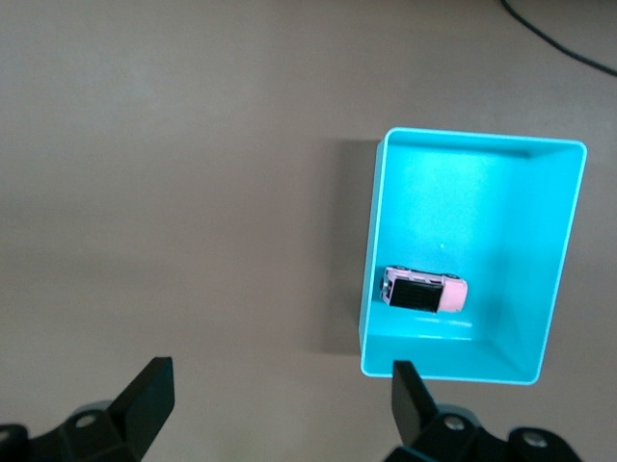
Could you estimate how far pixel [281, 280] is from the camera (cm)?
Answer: 57.2
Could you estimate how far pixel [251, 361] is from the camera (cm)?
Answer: 59.9
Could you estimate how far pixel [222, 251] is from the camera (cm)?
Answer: 56.3
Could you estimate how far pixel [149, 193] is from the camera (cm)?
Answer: 54.5
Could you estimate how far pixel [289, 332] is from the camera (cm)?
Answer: 59.0
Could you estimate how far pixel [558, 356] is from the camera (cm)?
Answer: 59.8
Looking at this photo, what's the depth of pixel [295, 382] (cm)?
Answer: 60.7
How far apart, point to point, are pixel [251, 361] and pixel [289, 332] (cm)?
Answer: 8.1
